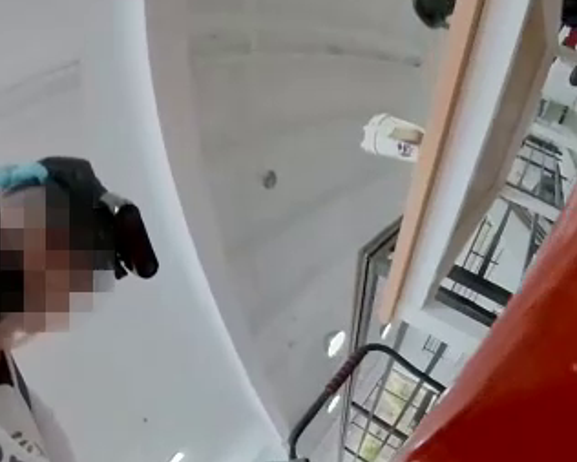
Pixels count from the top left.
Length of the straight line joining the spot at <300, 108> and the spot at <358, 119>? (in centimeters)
137.8 cm
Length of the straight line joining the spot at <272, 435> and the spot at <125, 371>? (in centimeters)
267.8 cm
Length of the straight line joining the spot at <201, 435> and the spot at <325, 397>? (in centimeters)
478.3 cm
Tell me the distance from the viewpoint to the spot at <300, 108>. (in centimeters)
383.4 cm
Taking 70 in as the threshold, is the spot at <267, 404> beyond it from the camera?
yes
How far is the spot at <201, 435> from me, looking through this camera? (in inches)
159.3 in
